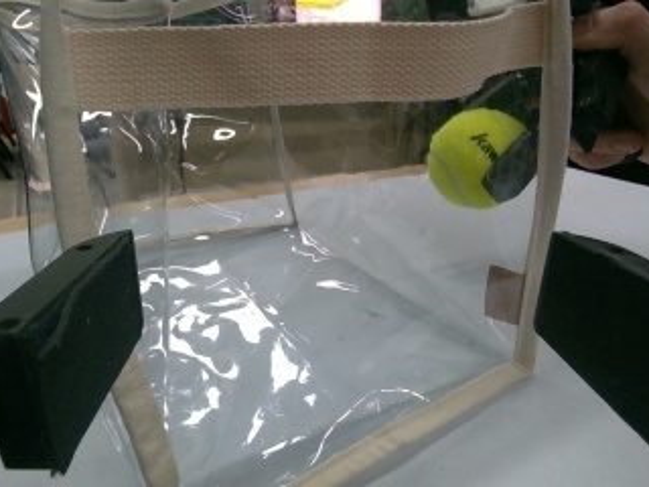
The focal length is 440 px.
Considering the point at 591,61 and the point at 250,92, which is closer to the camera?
the point at 250,92

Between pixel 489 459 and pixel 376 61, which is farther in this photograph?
pixel 489 459

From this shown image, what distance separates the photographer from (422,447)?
0.20m

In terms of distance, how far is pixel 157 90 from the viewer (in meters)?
0.13

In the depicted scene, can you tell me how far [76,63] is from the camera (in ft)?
0.40

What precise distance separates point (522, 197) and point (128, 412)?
0.21 meters

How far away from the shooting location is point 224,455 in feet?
0.62

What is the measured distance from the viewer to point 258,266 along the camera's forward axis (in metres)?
0.35

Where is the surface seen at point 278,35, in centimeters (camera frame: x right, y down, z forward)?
(-1.4, -6.3, 13.3)

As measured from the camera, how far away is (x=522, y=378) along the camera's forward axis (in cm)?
24.5

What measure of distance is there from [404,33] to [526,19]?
0.06m

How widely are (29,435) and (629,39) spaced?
0.33 m

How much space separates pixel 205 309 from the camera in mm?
290

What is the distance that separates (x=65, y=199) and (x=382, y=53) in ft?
0.34

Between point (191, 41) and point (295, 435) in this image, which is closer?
point (191, 41)

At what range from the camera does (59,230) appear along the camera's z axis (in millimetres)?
114

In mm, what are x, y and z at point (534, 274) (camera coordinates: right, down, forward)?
(106, 16, 231)

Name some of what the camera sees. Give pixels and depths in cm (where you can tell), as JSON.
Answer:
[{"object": "bag", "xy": [268, 283], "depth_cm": 32.7}, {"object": "ball", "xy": [473, 157]}]
